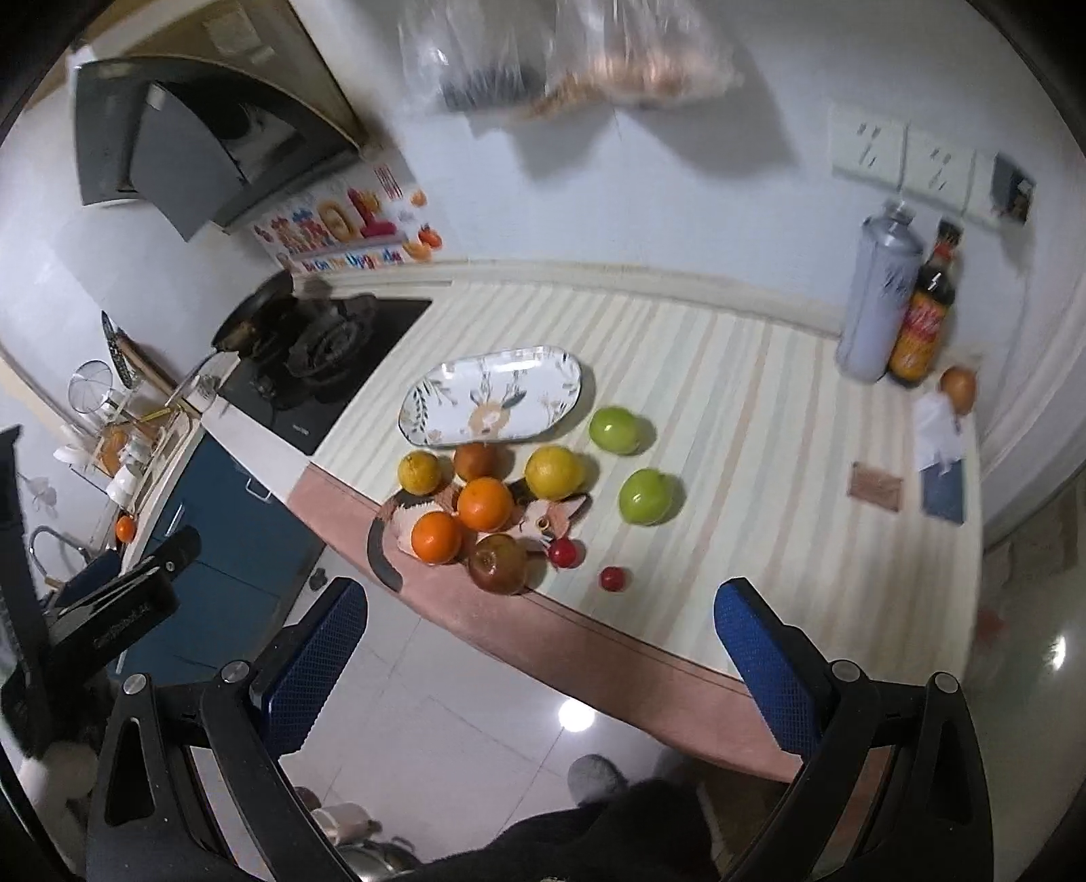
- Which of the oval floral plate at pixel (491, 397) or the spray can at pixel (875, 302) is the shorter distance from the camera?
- The spray can.
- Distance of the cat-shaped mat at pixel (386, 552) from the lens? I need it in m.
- 0.526 m.
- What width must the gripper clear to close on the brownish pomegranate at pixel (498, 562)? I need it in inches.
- 2.6 in.
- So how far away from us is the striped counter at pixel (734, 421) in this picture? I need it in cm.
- 47.3 cm.
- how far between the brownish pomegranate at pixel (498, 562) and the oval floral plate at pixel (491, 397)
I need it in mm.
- 272 mm.
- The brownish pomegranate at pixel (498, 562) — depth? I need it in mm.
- 415 mm.
